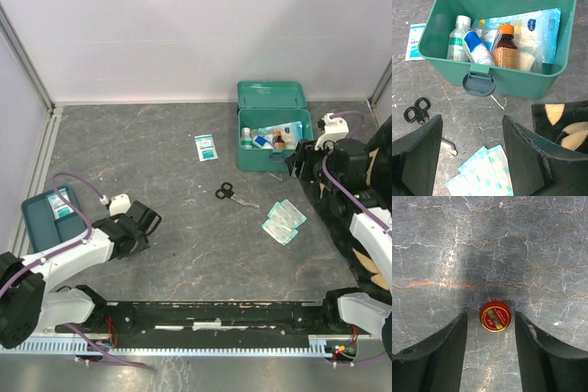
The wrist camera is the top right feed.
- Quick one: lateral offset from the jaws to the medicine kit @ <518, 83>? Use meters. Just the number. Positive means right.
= 0.069
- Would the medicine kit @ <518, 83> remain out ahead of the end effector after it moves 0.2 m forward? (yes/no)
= no
